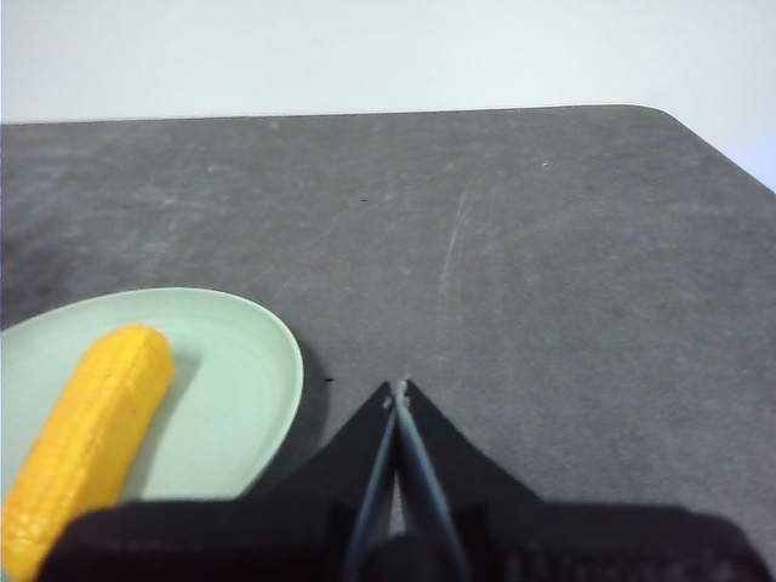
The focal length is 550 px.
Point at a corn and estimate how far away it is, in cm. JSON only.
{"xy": [91, 431], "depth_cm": 23.3}
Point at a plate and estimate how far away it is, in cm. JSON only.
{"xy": [243, 376], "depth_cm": 30.9}
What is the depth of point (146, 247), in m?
0.449
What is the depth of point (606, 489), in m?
0.246
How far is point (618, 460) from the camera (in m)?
0.259
